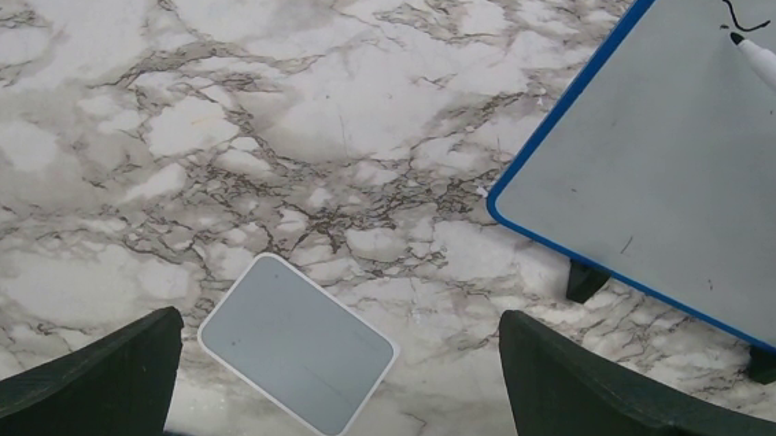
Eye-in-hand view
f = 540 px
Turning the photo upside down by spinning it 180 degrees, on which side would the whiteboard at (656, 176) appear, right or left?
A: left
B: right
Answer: A
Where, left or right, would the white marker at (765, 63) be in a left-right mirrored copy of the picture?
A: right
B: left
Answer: B
